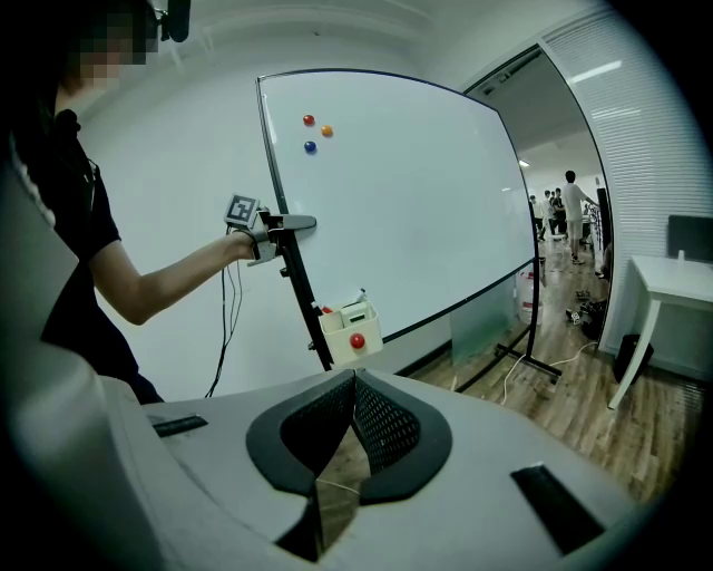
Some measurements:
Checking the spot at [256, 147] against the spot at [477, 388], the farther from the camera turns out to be the spot at [477, 388].
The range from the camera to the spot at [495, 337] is 120 centimetres.
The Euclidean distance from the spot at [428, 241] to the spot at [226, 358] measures 109 centimetres.
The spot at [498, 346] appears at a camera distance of 116 centimetres.
